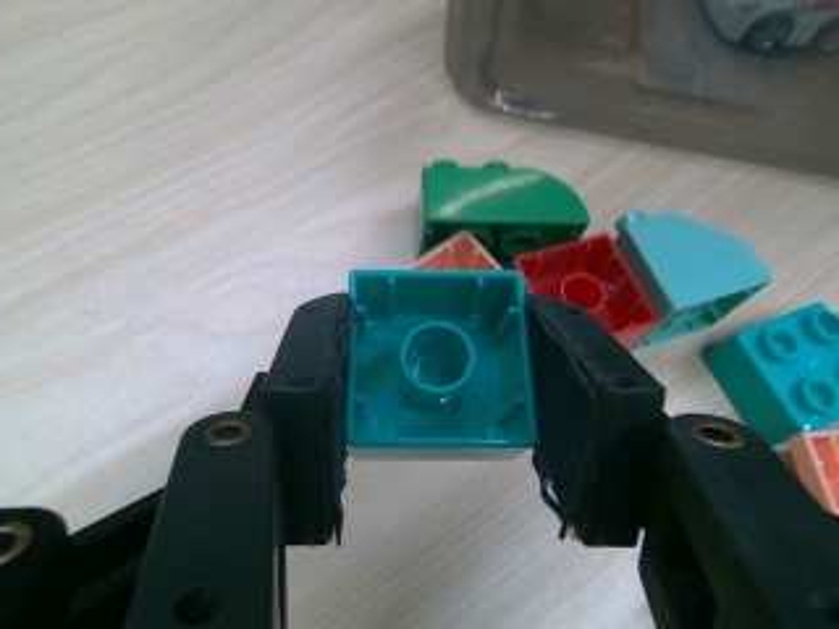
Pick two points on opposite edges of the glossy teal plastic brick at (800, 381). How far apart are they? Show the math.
Real size ≈ 3.0 cm
Opposite edges: (773, 319), (820, 425)
Size in the image = √((820 − 773)² + (425 − 319)²) = 116 px
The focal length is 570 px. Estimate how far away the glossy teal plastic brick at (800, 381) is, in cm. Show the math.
Distance from the camera = focal length × real size / size in the image = 570 × 3.0 / 116 = 14.7 cm
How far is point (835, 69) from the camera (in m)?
0.236
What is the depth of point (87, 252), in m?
0.189
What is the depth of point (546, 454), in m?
0.091
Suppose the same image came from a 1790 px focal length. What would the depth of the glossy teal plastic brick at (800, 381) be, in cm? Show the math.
Distance from the camera = focal length × real size / size in the image = 1790 × 3.0 / 116 = 46.3 cm
